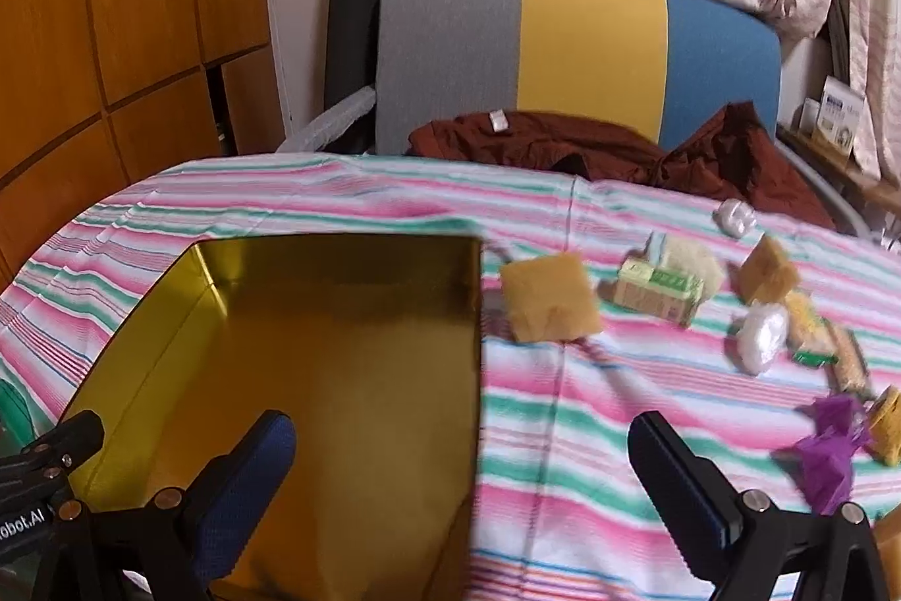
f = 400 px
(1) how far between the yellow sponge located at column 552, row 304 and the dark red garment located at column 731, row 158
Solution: Roughly 0.807 metres
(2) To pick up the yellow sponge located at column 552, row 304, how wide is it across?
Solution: Roughly 0.061 metres
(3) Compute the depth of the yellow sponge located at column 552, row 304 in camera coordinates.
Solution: Roughly 0.266 metres
